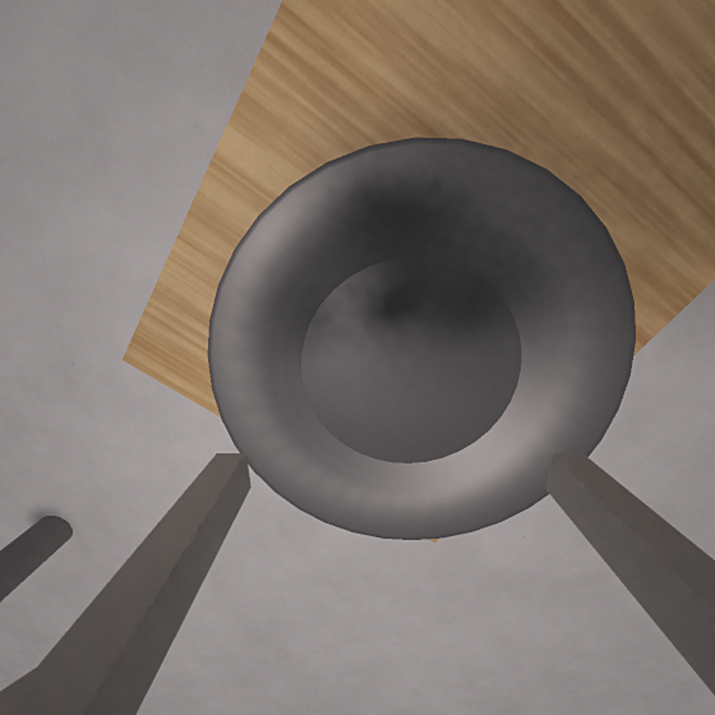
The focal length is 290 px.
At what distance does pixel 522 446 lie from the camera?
20.0 centimetres

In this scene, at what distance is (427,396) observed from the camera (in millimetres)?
199

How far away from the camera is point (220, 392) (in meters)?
0.185

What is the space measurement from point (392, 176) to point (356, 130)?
0.037 m

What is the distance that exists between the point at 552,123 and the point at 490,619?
1.282ft

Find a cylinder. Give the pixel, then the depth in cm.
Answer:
[31, 552], 22.9 cm

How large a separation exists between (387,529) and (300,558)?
10.0 cm

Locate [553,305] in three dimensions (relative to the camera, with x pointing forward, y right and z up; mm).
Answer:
(171, 116, 31)

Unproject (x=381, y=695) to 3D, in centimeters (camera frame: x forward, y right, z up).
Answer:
(31.6, 2.6, -36.8)

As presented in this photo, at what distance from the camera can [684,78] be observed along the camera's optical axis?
0.477 ft

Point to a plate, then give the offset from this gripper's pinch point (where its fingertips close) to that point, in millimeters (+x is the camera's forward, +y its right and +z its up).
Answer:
[420,337], offset (100, 29, 47)

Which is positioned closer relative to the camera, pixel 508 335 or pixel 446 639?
pixel 508 335

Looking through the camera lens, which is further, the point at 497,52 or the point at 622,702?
the point at 622,702

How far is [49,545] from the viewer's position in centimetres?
24.0

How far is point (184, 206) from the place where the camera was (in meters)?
0.175

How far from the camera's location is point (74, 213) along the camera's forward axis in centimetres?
17.8

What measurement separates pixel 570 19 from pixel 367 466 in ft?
0.897

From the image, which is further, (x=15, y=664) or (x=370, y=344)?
(x=15, y=664)

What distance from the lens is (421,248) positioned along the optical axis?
6.66 inches
